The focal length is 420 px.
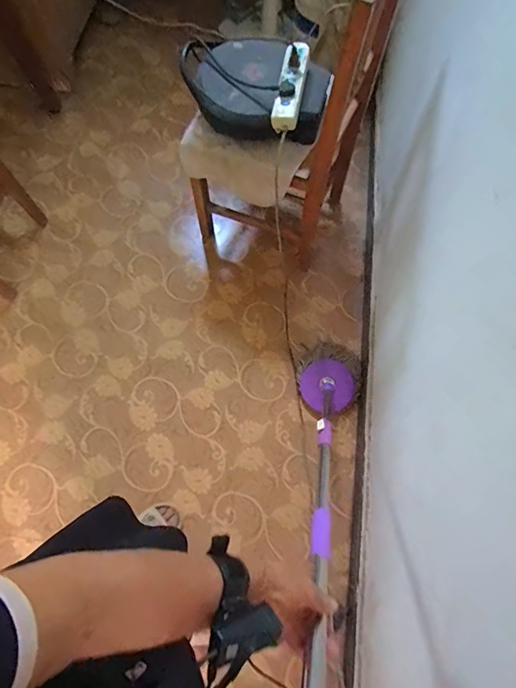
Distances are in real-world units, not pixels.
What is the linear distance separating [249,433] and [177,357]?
32.2 centimetres

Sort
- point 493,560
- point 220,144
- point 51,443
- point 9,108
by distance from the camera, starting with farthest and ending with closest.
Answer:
point 9,108
point 51,443
point 220,144
point 493,560

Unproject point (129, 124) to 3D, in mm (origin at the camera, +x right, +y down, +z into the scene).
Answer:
(-472, -804, 1543)

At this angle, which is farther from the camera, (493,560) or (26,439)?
(26,439)

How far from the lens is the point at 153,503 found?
1.15 m

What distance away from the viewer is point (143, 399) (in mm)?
1250

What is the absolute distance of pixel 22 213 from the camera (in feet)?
4.55

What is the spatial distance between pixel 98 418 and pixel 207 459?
34.1 cm

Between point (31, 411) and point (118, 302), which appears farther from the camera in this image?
point (118, 302)

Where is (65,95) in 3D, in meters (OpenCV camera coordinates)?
(-0.680, -0.877, 1.482)

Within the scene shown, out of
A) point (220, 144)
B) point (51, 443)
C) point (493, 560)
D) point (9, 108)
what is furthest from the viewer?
point (9, 108)

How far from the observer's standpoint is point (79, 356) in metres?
1.29

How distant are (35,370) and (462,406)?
1.16 meters

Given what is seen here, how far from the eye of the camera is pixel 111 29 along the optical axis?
1.51 metres

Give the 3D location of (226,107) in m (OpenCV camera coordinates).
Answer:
(-0.074, -0.549, 0.974)

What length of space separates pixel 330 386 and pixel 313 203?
514 mm

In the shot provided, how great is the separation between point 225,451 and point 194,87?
93.7cm

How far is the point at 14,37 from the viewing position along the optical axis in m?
1.28

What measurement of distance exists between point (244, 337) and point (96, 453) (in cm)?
54.3

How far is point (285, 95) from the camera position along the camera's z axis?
921 millimetres

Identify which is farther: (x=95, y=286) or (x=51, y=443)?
(x=95, y=286)

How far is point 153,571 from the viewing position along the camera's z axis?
13.45 inches

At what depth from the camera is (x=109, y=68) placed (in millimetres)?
1505
